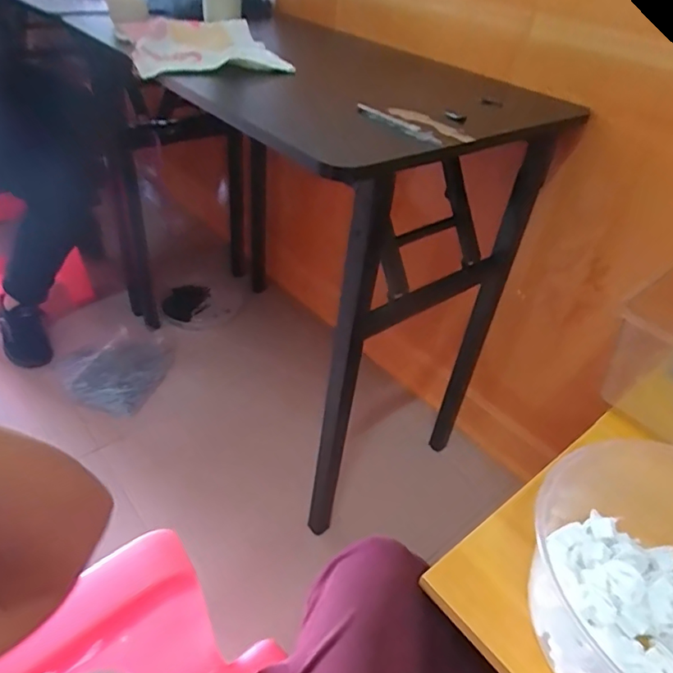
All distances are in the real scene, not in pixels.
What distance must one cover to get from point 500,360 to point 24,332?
3.834ft

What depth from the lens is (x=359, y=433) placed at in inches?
47.31

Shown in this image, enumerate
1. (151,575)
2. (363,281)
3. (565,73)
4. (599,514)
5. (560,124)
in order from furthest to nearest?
(565,73), (560,124), (363,281), (599,514), (151,575)

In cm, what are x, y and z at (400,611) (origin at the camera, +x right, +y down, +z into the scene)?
(5.3, 22.5, 43.0)

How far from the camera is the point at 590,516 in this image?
1.543 feet

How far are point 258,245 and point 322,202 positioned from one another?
242 mm

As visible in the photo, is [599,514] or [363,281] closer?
[599,514]

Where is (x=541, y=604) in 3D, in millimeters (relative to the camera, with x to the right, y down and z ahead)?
(157, 205, 401)

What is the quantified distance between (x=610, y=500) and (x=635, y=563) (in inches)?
2.07

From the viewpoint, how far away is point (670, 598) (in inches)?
16.70

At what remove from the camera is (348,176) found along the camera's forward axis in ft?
1.773

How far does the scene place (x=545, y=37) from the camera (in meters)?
0.764

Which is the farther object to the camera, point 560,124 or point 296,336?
point 296,336

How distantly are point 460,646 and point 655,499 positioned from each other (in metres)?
0.210

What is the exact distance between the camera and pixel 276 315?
1624 millimetres

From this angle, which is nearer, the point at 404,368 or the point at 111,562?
the point at 111,562

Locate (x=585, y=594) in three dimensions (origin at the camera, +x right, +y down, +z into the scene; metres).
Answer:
(0.190, 0.196, 0.400)

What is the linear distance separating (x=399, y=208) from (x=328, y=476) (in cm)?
58.2

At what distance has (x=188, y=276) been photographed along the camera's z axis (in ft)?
5.194

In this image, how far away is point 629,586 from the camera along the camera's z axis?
411mm

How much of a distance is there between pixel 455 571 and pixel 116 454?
37.26 inches

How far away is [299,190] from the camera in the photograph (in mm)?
1460

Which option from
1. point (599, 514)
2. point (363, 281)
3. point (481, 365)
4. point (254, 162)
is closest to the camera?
point (599, 514)
